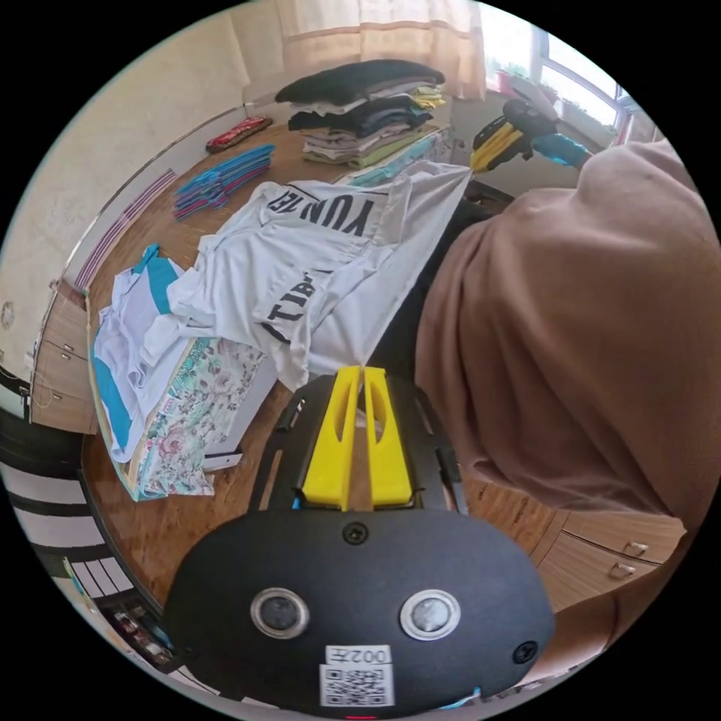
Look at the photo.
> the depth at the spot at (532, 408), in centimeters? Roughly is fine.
Around 12 cm.
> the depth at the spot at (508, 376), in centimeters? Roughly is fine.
Around 14 cm.
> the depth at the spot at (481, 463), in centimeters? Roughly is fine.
Around 18 cm.
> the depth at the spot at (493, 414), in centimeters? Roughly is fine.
Around 15 cm.
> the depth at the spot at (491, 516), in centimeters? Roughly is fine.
Around 69 cm.
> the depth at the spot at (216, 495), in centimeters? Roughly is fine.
Around 74 cm.
